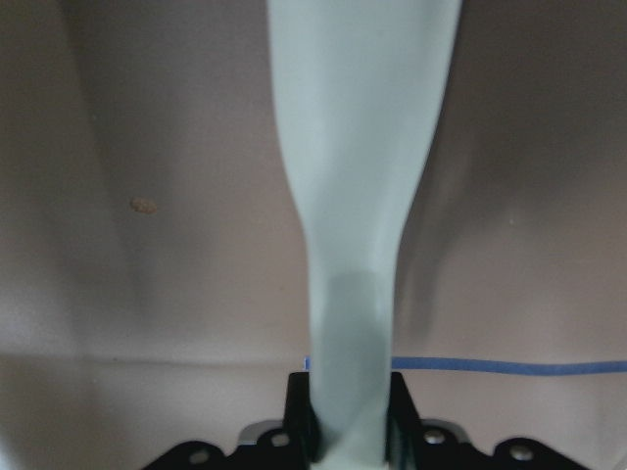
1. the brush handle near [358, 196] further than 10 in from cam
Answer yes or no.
no
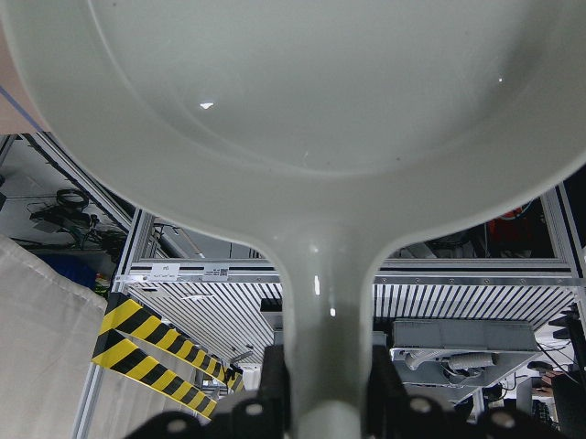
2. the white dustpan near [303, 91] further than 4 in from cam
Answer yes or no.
yes
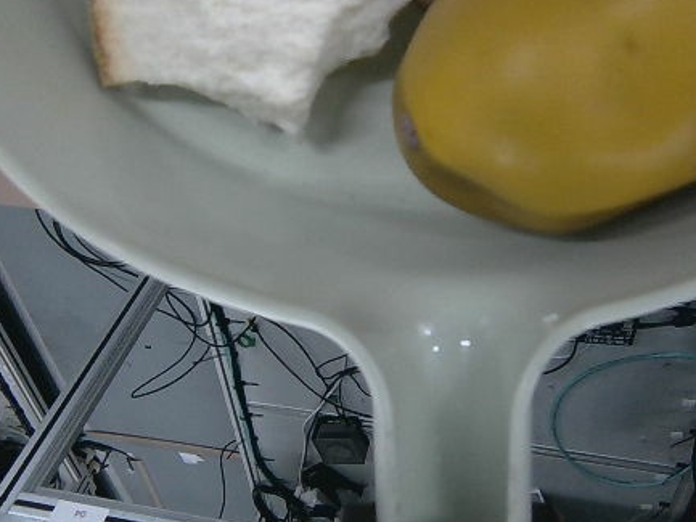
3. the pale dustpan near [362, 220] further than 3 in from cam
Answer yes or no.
yes
